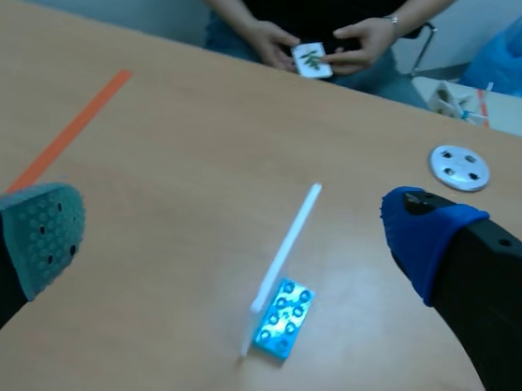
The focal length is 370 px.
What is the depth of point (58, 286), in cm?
34.0
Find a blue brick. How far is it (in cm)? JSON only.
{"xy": [282, 317], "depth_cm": 32.3}
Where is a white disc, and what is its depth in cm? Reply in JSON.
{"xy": [459, 166], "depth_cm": 46.7}
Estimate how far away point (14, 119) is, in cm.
45.0
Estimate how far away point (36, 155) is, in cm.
42.2
